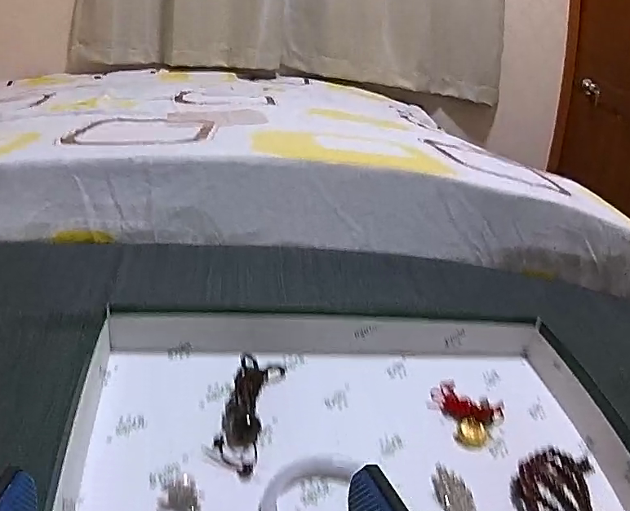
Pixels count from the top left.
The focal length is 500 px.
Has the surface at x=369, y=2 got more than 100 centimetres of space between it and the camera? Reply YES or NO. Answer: YES.
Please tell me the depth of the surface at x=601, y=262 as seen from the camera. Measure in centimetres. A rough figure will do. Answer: Roughly 64 centimetres.
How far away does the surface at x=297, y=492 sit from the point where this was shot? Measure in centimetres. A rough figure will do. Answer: Roughly 23 centimetres.
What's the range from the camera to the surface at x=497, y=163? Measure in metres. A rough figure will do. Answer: Roughly 0.82 metres.
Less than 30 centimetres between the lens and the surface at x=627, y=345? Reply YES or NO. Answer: NO.
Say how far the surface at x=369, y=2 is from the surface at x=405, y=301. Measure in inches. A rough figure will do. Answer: Roughly 63 inches.
